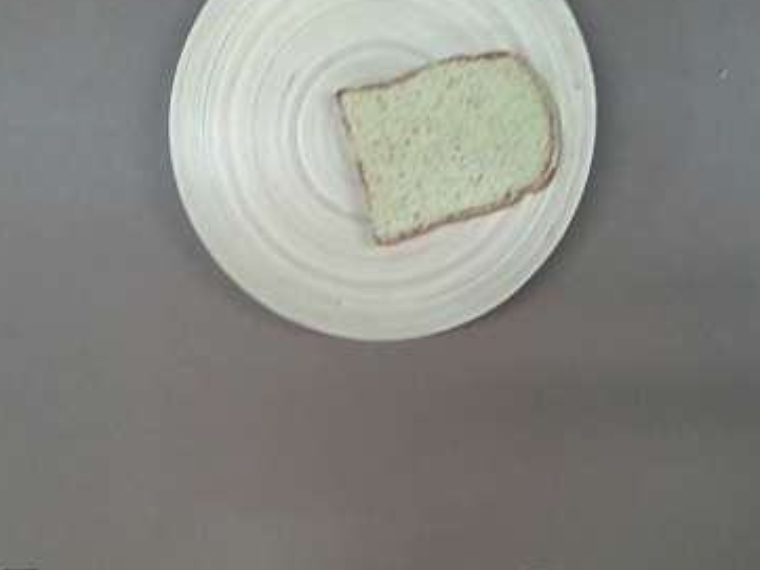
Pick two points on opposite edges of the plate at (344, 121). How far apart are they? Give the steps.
Physical span: about 30.2 cm
Edges: (171, 121), (594, 121)
Span in the image = 594 - 171 = 423 px
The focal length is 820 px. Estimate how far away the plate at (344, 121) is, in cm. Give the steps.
Depth = focal length * physical span / span in the image = 820 * 30.2 / 423 = 58.5 cm
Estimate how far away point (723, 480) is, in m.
0.64
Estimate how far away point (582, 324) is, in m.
0.63
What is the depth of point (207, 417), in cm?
66.2
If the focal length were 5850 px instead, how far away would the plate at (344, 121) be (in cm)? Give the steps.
Depth = focal length * physical span / span in the image = 5850 * 30.2 / 423 = 417.7 cm
